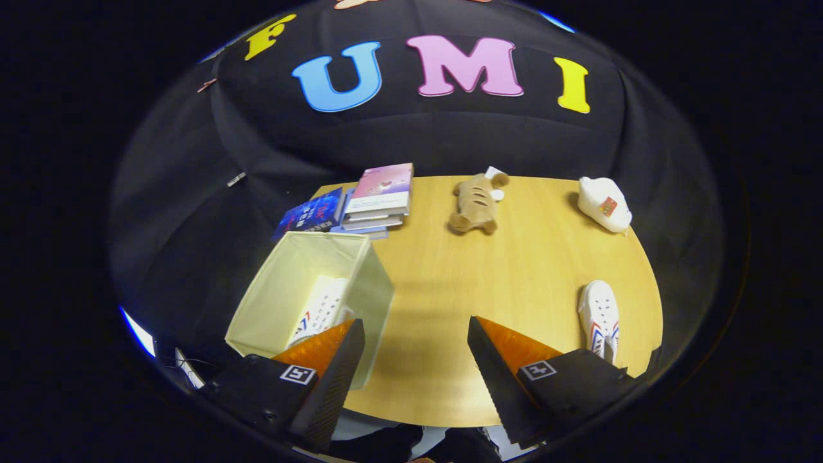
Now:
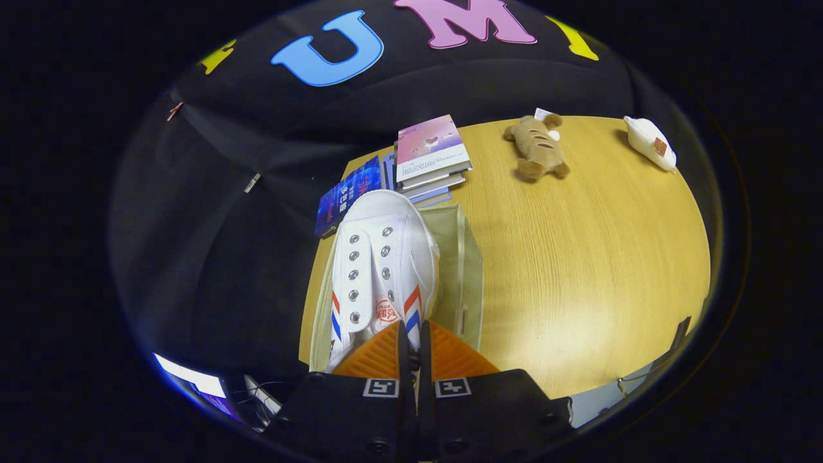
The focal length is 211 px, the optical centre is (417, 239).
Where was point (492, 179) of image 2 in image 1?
[427, 227]
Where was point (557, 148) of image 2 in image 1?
[491, 206]
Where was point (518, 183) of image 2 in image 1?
[447, 233]
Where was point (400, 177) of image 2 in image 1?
[348, 210]
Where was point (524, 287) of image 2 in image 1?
[420, 322]
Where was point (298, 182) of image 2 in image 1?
[273, 191]
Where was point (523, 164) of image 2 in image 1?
[454, 217]
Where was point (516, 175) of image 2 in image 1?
[447, 226]
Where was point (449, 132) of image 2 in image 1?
[403, 179]
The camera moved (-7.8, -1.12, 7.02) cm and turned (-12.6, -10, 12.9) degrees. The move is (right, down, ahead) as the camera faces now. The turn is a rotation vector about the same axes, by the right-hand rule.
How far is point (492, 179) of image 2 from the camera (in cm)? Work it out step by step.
In image 1: (427, 227)
Lens distortion: too large to triangulate
Depth by eye ≈ 44.5 cm
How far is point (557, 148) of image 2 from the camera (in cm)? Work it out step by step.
In image 1: (491, 206)
Lens distortion: too large to triangulate
Depth by eye ≈ 34.2 cm
